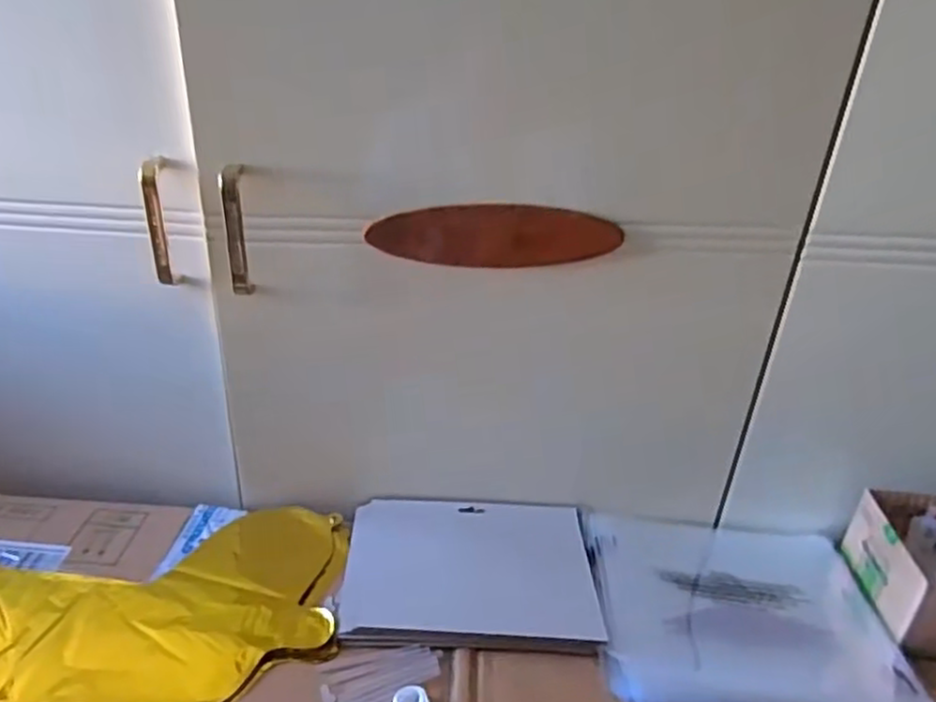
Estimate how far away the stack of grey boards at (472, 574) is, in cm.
62.5
